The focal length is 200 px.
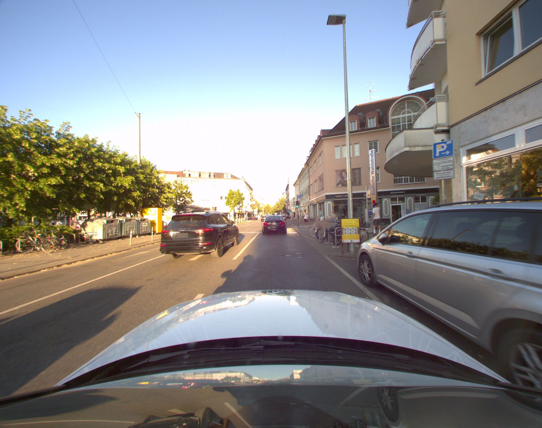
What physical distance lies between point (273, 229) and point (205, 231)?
8.26 m

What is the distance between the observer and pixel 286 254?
7.65 metres

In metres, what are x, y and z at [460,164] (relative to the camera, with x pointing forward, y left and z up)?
(6.94, -6.36, 1.61)

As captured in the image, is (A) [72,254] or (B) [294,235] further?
(B) [294,235]

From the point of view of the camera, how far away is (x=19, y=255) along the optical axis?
9.31 metres

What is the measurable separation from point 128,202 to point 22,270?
1245 cm

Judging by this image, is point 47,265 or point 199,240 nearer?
point 199,240

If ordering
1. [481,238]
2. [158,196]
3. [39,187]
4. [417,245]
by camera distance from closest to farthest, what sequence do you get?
[481,238] → [417,245] → [39,187] → [158,196]

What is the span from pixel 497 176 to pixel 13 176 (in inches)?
813

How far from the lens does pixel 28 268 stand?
273 inches

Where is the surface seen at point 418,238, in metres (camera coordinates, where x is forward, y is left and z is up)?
(2.83, -2.01, -0.36)

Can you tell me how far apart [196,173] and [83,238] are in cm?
7043

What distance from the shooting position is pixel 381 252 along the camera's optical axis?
3607mm

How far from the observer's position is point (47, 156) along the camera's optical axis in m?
11.3

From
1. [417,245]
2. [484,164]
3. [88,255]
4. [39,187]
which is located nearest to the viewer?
[417,245]

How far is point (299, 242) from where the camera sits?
10.8 m

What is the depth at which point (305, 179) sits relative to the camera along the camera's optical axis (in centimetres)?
4389

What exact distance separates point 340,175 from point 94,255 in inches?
944

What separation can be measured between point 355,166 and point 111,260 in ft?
80.8

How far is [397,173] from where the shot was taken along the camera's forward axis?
12406 millimetres

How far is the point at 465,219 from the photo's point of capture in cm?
221

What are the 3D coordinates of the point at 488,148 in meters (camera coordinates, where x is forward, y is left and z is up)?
(7.08, -7.45, 2.23)

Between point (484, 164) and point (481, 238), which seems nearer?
point (481, 238)
